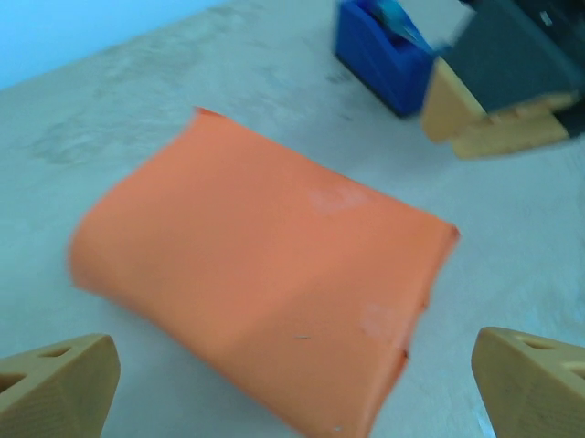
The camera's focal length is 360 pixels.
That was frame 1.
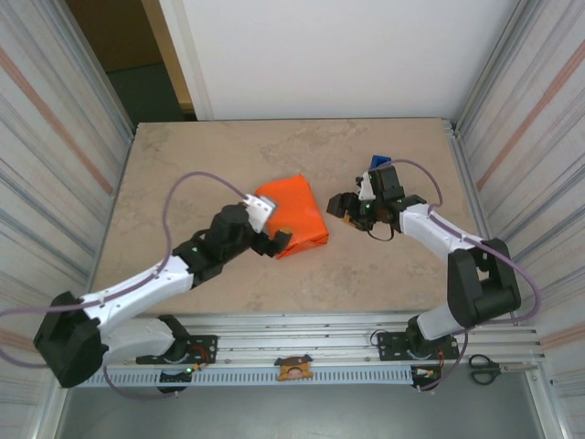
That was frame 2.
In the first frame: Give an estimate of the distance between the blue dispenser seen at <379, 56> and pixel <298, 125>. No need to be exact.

Roughly 4 in.

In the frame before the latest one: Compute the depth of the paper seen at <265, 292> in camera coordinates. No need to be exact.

Roughly 8 in.

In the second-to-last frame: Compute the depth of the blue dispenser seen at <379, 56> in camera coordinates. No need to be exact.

Roughly 15 in.

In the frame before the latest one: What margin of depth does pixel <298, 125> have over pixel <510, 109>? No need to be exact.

Roughly 9 in.

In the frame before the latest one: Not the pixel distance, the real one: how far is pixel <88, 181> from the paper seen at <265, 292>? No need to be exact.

Roughly 10 in.

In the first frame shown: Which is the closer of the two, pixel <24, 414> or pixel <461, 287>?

Pixel <24, 414>.

